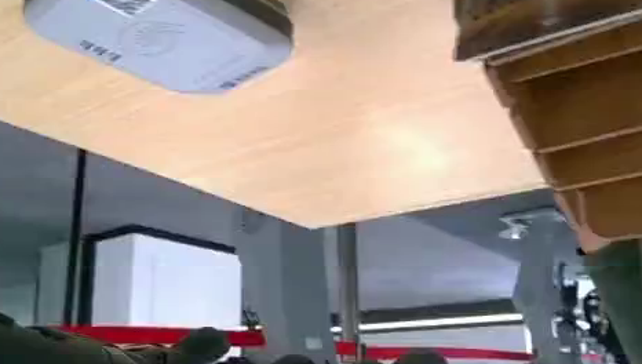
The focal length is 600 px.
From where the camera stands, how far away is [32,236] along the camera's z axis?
374.0cm

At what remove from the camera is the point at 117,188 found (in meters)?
3.023

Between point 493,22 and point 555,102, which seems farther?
point 555,102

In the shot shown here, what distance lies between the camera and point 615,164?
26.1 centimetres

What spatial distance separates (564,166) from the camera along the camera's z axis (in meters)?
0.272

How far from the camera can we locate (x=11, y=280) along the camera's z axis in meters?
3.899

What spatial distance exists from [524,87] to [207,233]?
12.302 feet

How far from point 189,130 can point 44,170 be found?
245.3 centimetres

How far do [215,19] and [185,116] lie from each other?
190 millimetres

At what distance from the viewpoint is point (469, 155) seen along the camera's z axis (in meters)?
0.589

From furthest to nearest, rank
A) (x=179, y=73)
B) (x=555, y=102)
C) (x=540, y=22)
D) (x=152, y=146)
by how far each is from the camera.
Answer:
(x=152, y=146) → (x=179, y=73) → (x=555, y=102) → (x=540, y=22)

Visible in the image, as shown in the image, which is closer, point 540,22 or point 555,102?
point 540,22

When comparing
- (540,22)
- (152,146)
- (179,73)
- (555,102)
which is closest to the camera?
(540,22)

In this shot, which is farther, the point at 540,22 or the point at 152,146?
the point at 152,146

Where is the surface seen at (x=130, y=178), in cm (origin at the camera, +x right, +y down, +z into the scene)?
(-93.0, -1.3, 287.8)

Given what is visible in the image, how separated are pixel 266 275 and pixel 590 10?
4.904 ft

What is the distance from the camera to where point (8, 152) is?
2494 mm

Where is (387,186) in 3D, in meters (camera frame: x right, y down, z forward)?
(0.074, 0.007, 0.675)

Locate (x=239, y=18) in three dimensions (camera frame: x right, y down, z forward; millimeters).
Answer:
(-44, -85, 320)

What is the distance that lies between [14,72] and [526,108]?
34.8 cm

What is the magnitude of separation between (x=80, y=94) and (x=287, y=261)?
3.910 feet

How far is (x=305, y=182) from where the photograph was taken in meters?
0.655

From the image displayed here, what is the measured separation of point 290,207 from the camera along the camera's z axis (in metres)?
0.745
